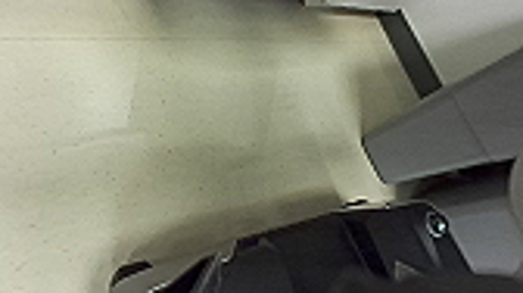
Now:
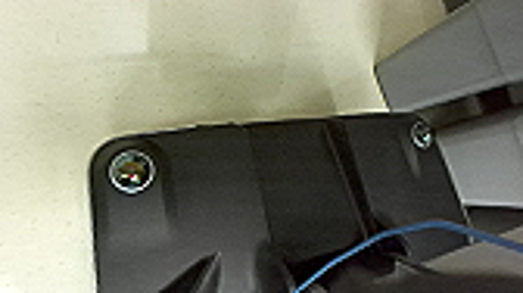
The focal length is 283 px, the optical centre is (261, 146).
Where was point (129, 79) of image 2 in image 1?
[131, 183]
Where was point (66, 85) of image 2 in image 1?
[64, 199]
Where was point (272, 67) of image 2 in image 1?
[270, 152]
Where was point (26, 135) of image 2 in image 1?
[15, 264]
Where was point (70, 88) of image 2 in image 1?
[67, 202]
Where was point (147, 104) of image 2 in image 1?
[151, 208]
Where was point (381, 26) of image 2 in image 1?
[361, 102]
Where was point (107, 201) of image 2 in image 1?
out of view
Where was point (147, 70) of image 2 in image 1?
[150, 171]
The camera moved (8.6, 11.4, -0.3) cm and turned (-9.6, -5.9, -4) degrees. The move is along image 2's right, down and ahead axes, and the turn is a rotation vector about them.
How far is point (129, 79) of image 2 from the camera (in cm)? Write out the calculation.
Same point in image 1: (131, 183)
Lens distortion: small
Without the rotation = (131, 183) rotated by (9.6, 5.9, 4) degrees = (165, 127)
Shift in y = 127 − 79 = 48 px
Pixels from centre = 127 − 146 = -19 px
Depth = (focal length × move down − pixels from centre × move ahead) / shift = (283 × 11.4 − (-19) × (-0.3)) / 48 = (3226.2 − 5.7) / 48 = 3220.5 / 48 = 67.1 cm
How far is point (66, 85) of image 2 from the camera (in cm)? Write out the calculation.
Same point in image 1: (64, 199)
Lens distortion: small
Without the rotation = (64, 199) rotated by (9.6, 5.9, 4) degrees = (105, 137)
Shift in y = 137 − 85 = 52 px
Pixels from centre = 137 − 146 = -9 px
Depth = (focal length × move down − pixels from centre × move ahead) / shift = (283 × 11.4 − (-9) × (-0.3)) / 52 = (3226.2 − 2.7) / 52 = 3223.5 / 52 = 62.0 cm
